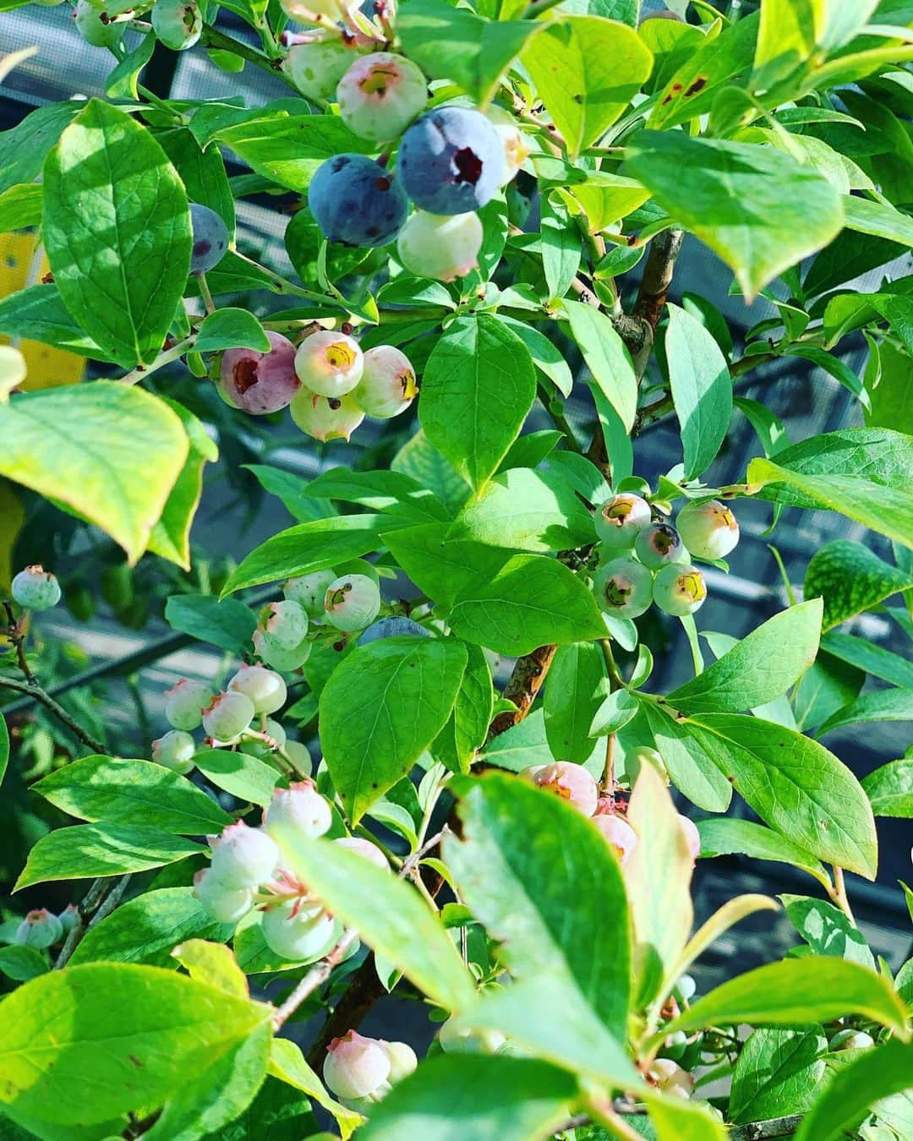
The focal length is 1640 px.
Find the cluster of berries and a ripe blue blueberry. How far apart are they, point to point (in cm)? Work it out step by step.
Cluster of berries: pixel (424, 153), depth ≈ 22.4 cm
Ripe blue blueberry: pixel (451, 161), depth ≈ 22.3 cm
Difference across the image ≈ 0.4 cm
Depth difference = 22.4 - 22.3 = 0.1 cm
Total distance = √(difference across the image² + depth difference²) = √(0.4² + 0.1²) = 0.4 cm
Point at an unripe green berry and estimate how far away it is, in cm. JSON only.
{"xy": [297, 930], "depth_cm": 23.8}
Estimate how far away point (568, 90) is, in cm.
23.6
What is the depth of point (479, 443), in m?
0.27
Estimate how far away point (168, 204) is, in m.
0.24
